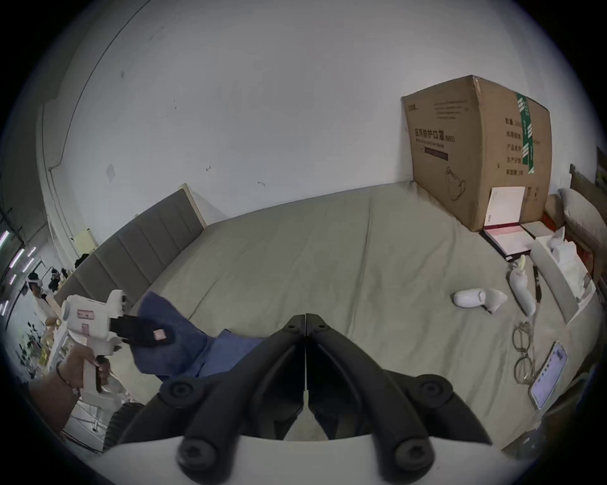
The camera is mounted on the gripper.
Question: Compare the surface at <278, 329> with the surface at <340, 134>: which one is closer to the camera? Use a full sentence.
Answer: Looking at the surface at <278, 329> and the surface at <340, 134>, the camera sits closer to the surface at <278, 329>.

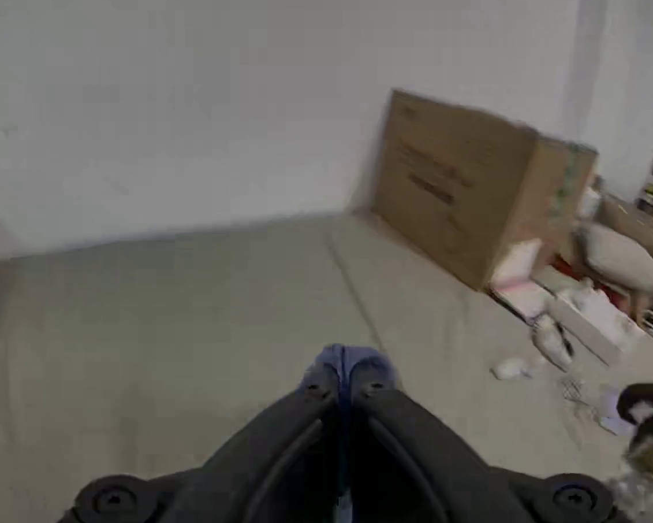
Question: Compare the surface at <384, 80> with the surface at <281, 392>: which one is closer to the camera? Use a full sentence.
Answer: Looking at the surface at <384, 80> and the surface at <281, 392>, the camera sits closer to the surface at <281, 392>.

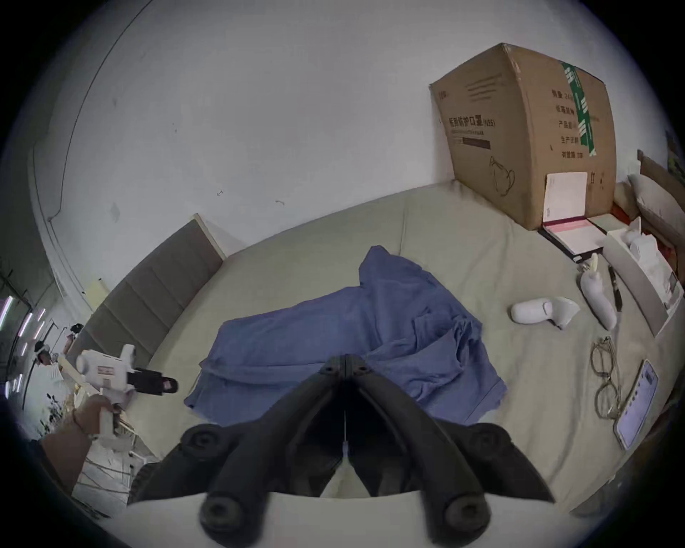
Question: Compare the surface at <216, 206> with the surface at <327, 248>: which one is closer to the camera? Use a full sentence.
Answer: Looking at the surface at <216, 206> and the surface at <327, 248>, the camera sits closer to the surface at <327, 248>.

